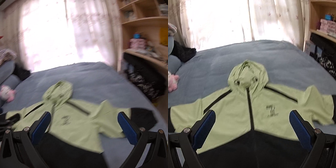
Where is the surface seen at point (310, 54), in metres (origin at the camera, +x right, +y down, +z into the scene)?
(0.868, -0.442, 1.157)

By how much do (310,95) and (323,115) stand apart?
12.9 cm

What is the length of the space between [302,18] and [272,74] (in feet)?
3.54

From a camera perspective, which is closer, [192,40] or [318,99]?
[318,99]

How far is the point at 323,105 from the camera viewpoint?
0.36 metres

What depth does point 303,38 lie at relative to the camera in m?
1.14

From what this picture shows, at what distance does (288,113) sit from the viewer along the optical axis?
1.274 feet

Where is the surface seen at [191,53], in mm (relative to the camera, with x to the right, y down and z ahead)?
(-795, -409, 991)

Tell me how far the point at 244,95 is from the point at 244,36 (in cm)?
104.0

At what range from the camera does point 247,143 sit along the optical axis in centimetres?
29.6

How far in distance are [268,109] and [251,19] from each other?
1172 millimetres

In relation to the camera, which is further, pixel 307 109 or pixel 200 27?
pixel 200 27

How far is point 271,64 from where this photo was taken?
711mm

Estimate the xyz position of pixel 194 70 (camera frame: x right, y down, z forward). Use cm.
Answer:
(-52.3, -12.1, 73.8)

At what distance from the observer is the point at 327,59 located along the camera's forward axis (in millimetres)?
823

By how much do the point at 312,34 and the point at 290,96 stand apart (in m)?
1.06

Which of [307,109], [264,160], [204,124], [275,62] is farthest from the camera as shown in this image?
[275,62]

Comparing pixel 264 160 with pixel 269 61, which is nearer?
pixel 264 160

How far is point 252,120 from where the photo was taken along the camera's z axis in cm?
38.2

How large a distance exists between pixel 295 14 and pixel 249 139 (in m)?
1.44

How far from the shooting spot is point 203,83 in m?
0.61

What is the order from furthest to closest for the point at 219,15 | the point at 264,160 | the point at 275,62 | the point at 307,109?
1. the point at 219,15
2. the point at 275,62
3. the point at 307,109
4. the point at 264,160

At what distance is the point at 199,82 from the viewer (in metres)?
0.62
